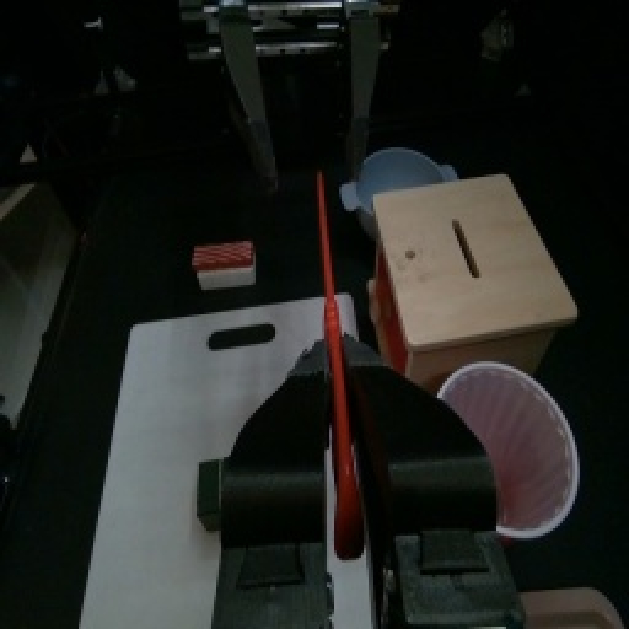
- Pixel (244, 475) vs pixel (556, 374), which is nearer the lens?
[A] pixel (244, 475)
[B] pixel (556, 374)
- A
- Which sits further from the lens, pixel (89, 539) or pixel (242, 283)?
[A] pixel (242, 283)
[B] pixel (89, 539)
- A
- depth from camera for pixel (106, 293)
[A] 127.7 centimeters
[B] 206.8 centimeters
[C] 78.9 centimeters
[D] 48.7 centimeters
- D
